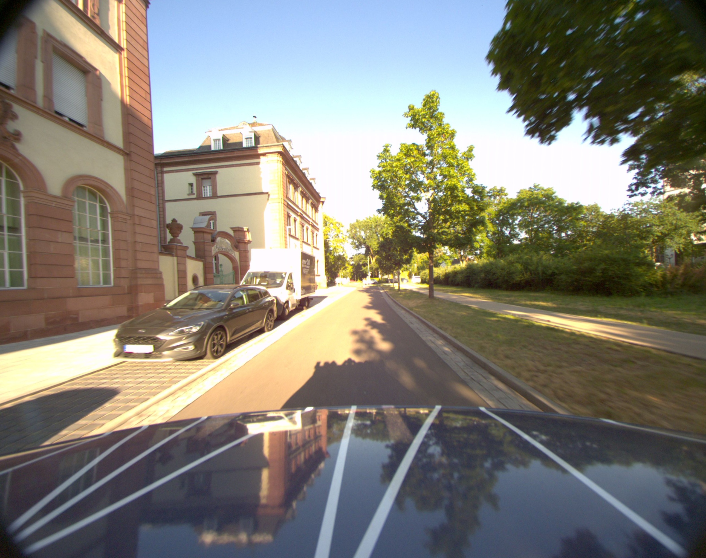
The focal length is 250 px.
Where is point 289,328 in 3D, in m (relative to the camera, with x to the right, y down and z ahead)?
(-2.37, 1.84, 9.19)

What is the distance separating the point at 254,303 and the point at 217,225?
23425 mm

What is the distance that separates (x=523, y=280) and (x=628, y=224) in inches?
1705

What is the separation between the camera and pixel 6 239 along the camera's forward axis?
6.90m

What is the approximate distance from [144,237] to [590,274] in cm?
1908

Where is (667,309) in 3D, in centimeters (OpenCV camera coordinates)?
(1001, 99, 789)

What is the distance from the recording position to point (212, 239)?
56.4ft

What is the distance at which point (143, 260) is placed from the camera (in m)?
10.3

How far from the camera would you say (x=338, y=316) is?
1127 centimetres

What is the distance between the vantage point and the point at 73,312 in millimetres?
7982

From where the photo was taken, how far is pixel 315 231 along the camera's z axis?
39.5m

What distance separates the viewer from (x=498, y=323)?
7.87m

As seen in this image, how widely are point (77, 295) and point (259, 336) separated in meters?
6.12

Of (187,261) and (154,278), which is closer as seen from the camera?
(154,278)

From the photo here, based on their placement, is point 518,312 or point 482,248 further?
point 482,248

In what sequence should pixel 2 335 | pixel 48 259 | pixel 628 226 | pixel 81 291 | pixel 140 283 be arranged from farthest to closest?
pixel 628 226, pixel 140 283, pixel 81 291, pixel 48 259, pixel 2 335

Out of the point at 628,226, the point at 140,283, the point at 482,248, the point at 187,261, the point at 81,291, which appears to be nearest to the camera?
the point at 81,291

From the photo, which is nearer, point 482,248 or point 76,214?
point 76,214

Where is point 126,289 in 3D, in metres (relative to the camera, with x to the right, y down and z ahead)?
(-8.80, 0.42, 9.72)

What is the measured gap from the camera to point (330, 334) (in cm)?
757

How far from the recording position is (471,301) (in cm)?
1513

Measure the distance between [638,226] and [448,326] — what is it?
5926 cm

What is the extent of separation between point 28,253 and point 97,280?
7.69ft
